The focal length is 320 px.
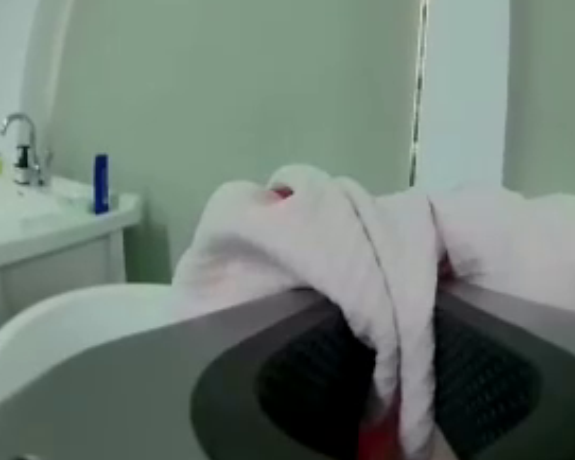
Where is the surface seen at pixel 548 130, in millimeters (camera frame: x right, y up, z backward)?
(705, 235, -657)

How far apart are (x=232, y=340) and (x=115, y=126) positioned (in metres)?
1.361

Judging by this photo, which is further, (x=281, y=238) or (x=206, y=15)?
(x=206, y=15)

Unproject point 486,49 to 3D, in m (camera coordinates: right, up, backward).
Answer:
(0.452, 0.405, -0.560)

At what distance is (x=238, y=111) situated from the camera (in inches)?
38.71

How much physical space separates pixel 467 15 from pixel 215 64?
79.1 cm

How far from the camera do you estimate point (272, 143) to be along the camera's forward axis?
3.166ft

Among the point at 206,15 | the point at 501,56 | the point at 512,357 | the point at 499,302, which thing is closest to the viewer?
the point at 512,357

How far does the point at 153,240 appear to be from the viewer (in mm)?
1239

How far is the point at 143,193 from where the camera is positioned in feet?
3.975

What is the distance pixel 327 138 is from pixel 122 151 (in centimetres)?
81.2

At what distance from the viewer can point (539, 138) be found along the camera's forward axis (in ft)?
2.209

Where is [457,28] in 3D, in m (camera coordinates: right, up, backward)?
(0.383, 0.463, -0.573)

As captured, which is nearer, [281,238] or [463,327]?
[463,327]

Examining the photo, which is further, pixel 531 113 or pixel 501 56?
pixel 531 113

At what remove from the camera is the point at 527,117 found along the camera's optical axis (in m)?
0.671

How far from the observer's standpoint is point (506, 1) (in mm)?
504

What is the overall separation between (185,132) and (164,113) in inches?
4.63

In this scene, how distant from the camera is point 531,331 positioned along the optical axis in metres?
0.062

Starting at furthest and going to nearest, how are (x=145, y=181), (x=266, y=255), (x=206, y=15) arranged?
(x=145, y=181)
(x=206, y=15)
(x=266, y=255)

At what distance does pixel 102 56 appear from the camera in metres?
1.174

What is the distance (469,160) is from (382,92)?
0.319m

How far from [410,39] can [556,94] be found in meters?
0.462
